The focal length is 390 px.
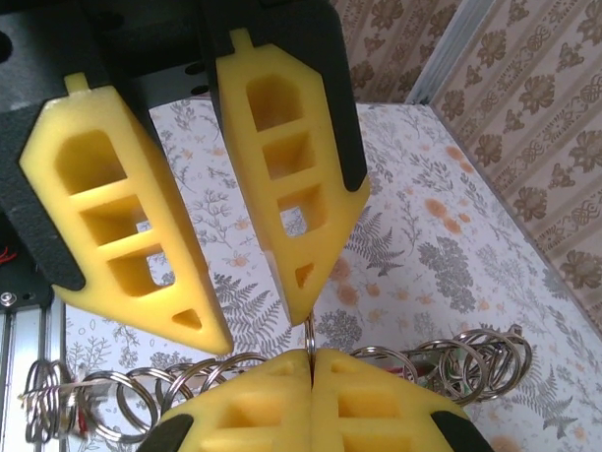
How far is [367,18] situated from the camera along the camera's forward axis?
2.338 ft

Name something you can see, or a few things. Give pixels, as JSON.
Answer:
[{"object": "keyring", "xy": [309, 331]}]

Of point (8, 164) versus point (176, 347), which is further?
point (176, 347)

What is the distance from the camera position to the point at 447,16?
76.1 cm

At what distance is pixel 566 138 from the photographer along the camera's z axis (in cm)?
63.5

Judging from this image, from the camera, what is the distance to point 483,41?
0.758 m

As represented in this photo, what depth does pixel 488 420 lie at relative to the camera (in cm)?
45.3

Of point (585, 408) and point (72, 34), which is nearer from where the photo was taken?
point (72, 34)

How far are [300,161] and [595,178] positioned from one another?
0.696 metres

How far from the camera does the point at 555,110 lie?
25.46 inches

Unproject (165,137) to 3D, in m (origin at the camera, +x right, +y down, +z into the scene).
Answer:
(-0.205, -0.134, 0.582)

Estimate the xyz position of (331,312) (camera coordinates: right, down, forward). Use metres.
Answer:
(0.038, 0.108, 0.483)

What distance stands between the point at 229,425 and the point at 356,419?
2.3 cm

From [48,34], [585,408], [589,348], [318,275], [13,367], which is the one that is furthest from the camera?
[589,348]

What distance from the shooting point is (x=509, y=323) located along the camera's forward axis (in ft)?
1.798

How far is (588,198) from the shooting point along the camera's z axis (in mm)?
612

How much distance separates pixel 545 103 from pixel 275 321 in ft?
1.964

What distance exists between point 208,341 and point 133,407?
0.343 m
